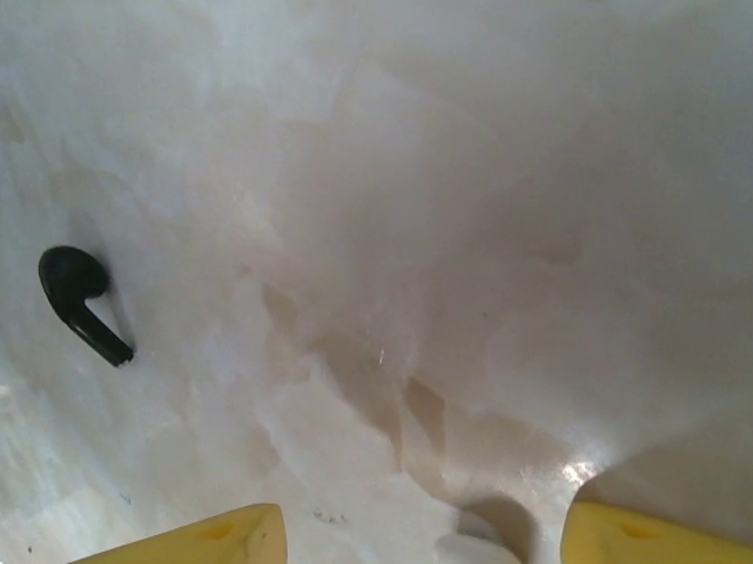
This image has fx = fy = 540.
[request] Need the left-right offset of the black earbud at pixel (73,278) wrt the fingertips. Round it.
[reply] Left 9 cm
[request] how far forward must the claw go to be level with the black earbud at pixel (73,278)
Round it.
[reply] ~6 cm
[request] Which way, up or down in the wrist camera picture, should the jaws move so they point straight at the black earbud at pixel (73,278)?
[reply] Up
